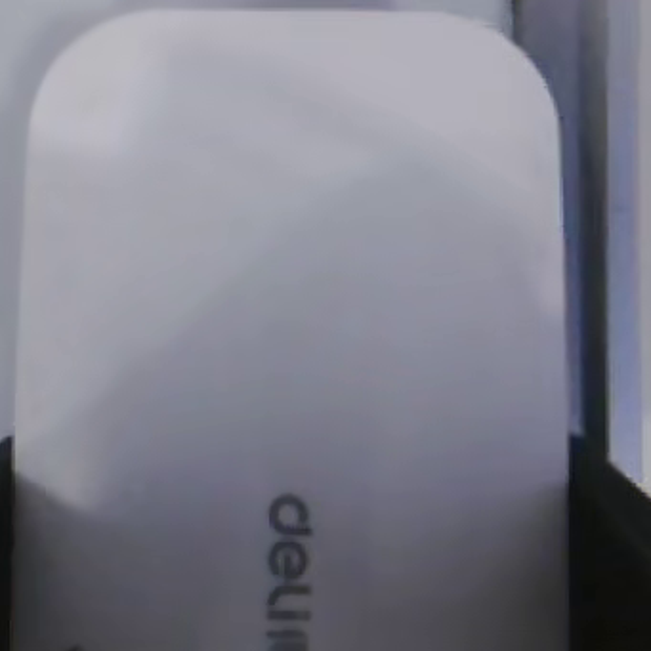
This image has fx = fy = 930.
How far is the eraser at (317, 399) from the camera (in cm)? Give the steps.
Physical size ≈ 6.1 cm
Edges: (16, 399), (567, 399)
Apparent size = 567 - 16 = 551 px
Distance from the camera = focal length × physical size / apparent size = 930 × 6.1 / 551 = 10.3 cm
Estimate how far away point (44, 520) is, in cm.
10.3
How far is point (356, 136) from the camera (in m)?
0.105
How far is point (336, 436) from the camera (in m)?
0.102
